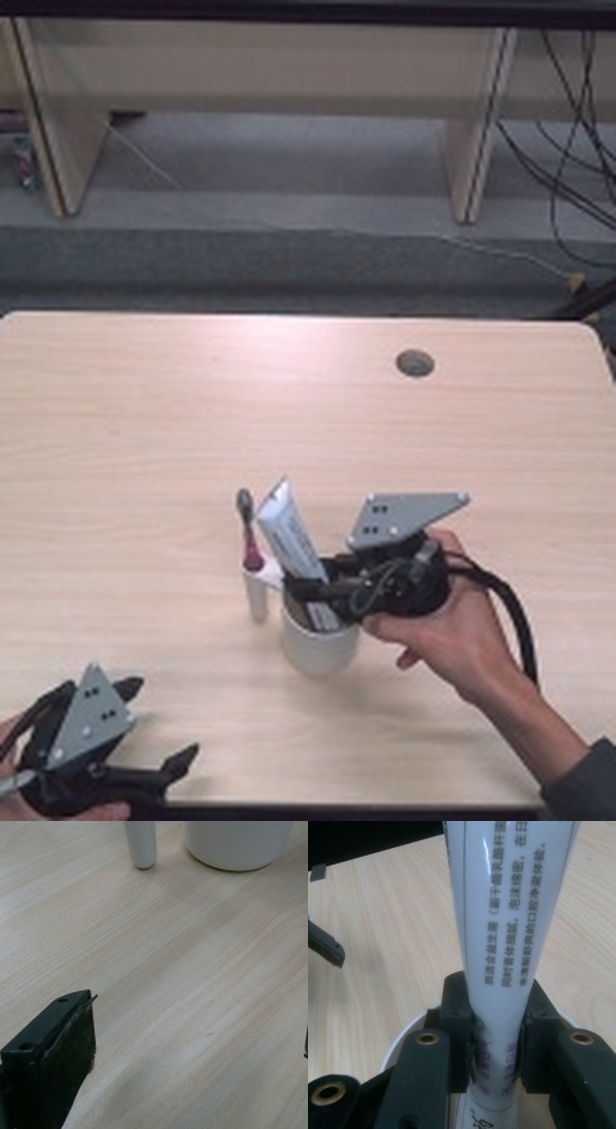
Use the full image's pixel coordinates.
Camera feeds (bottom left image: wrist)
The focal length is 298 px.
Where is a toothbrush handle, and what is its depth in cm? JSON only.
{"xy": [141, 845], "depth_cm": 17.6}
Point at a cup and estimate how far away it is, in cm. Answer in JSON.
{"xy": [237, 842], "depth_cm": 17.4}
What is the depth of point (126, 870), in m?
0.197
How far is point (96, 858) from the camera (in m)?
0.205
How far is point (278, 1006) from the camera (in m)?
0.141
